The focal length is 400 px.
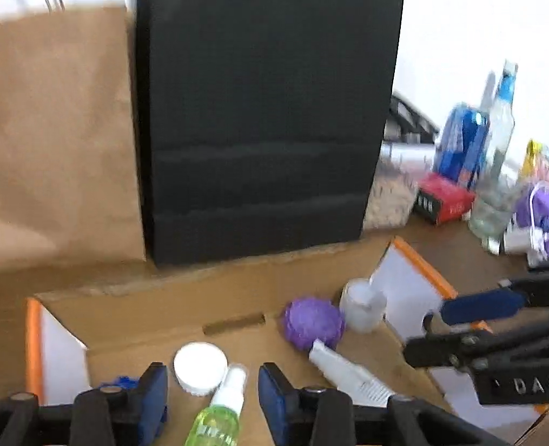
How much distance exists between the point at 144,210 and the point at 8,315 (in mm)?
176

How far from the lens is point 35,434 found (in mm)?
72

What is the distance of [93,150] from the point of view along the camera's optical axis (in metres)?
0.35

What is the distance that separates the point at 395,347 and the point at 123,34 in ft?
1.26

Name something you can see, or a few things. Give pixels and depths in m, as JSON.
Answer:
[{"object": "green spray bottle", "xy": [216, 430], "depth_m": 0.231}]

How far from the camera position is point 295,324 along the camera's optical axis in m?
0.34

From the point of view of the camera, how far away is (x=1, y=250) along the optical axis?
357 mm

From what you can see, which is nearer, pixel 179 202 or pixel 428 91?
pixel 179 202

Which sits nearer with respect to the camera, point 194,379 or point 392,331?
point 194,379

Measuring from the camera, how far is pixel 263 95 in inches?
14.33

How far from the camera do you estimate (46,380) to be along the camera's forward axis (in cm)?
20.5

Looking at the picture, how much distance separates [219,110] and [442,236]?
371mm

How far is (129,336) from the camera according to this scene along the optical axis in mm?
306

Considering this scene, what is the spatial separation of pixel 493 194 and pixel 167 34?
52.7cm

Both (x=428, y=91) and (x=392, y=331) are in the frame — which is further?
(x=428, y=91)

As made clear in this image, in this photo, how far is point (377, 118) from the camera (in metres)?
0.42

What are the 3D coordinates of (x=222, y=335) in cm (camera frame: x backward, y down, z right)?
(-33.9, 9.8, -4.5)

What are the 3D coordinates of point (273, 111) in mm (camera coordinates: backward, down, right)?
(-375, -107, 1)
